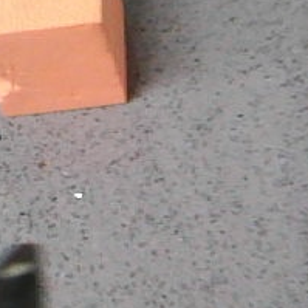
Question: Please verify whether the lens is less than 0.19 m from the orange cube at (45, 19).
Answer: no

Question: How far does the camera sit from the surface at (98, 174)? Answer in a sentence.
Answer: It's roughly 0.35 m from the lens.

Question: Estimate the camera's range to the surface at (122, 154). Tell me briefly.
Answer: 0.35 m or so.

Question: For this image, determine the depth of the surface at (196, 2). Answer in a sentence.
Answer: The depth is 0.39 m.

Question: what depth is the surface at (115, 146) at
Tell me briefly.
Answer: Roughly 0.35 m.

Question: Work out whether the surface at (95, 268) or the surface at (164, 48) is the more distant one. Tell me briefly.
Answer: the surface at (164, 48)

